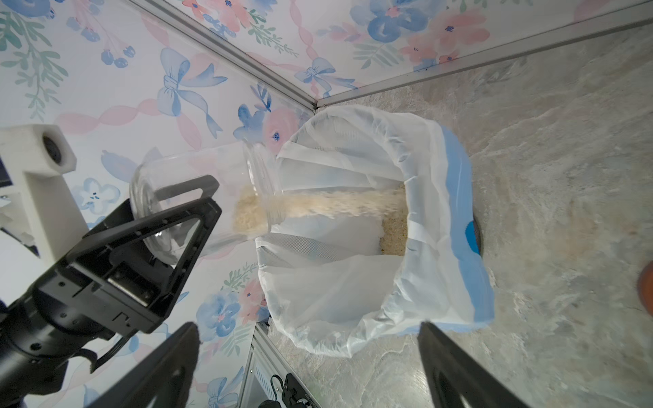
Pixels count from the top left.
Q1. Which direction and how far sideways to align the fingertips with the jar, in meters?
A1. left by 0.117

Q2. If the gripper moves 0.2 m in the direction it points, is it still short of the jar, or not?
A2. No

